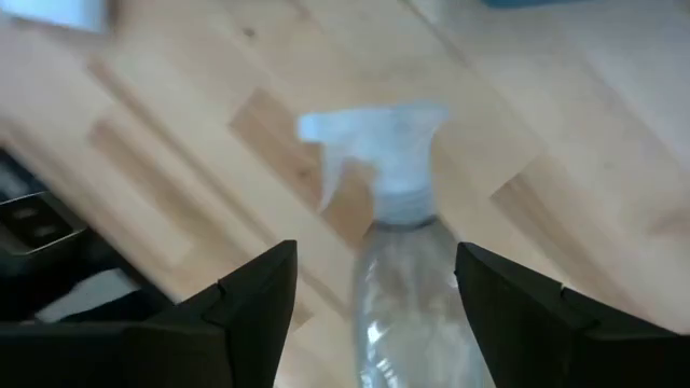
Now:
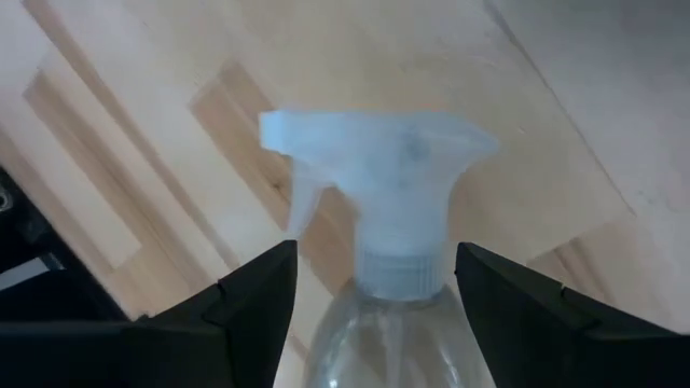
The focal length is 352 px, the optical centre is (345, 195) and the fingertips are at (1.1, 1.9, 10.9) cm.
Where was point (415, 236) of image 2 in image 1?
[412, 178]
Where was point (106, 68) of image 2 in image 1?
[158, 108]
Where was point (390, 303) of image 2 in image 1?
[402, 226]
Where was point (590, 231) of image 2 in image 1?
[525, 167]
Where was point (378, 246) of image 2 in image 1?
[391, 188]
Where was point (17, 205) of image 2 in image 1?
[84, 230]
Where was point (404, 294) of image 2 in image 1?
[412, 216]
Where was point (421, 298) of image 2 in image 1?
[421, 217]
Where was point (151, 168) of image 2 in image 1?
[201, 178]
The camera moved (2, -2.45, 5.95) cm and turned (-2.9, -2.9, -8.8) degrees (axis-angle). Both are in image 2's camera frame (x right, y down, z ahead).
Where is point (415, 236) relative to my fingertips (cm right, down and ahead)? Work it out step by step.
In image 1: (412, 178)
Lens distortion: small
With the camera's turn undone = (412, 178) rotated by (2.9, 2.9, 8.8) degrees = (434, 172)
Shift in y = 172 - 236 = -64 px
Pixels from centre = 172 - 195 = -23 px
Depth = (focal length * move down - pixels from centre * move ahead) / shift = (352 * (-2.45) - (-23) * 5.95) / (-64) = (-862.4 - (-136.85)) / (-64) = -725.55 / (-64) = 11.3 cm
Right of the camera = (x - centre x) * depth / focal length = (415 - 345) * 11.3 / 352 = 2.2 cm
Down from the camera = (y - centre y) * depth / focal length = (236 - 195) * 11.3 / 352 = 1.3 cm
From the fingertips = (right, down, depth) - fingertips = (2.2, 1.3, 11.3) - (1.1, 1.9, 10.9) = (1.1, -0.6, 0.4) cm
Between the fingers? maybe
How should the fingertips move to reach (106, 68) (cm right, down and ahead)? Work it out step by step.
In image 1: (158, 108)
Lens distortion: small
With the camera's turn undone = (158, 108) rotated by (2.9, 2.9, 8.8) degrees = (194, 65)
Shift in x = 194 - 106 = 88 px
Pixels from centre = 194 - 345 = -151 px
Depth = (focal length * move right - pixels from centre * move ahead) / shift = (352 * 2 - (-151) * 5.95) / 88 = (704 - (-898.45)) / 88 = 1602.45 / 88 = 18.2 cm
Right of the camera ≈ -12.5 cm
Down from the camera ≈ -6.7 cm
From the fingertips = (right, down, depth) - fingertips = (-12.5, -6.7, 18.2) - (1.1, 1.9, 10.9) = (-13.6, -8.6, 7.3) cm
Between the fingers? no
